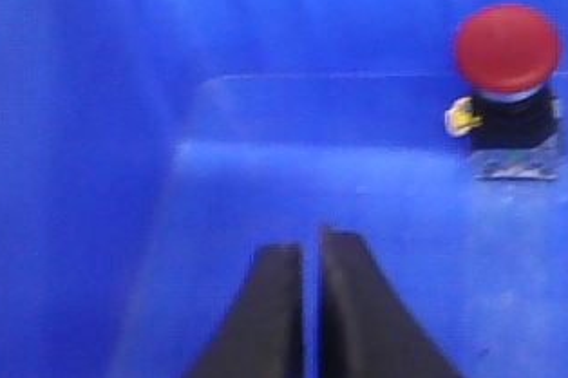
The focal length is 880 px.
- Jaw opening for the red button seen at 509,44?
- 3.5 centimetres
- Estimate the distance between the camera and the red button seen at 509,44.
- 30.9 centimetres
